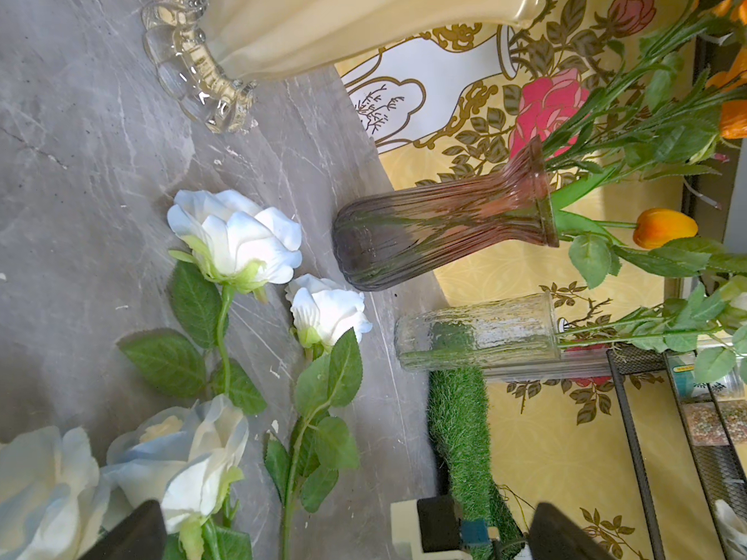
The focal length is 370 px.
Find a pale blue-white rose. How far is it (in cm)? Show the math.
Pixel: (244, 241)
Edges: (168, 211), (296, 267)
Apparent size = √((296 - 168)² + (267 - 211)²) = 140 px
Real size ≈ 8.8 cm
Distance from the camera = focal length × real size / apparent size = 370 × 8.8 / 140 = 23.3 cm
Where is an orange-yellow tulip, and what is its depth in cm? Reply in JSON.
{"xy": [666, 225], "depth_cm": 32.7}
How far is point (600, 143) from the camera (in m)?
0.32
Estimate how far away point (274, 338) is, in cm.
31.8
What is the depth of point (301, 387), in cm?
30.3
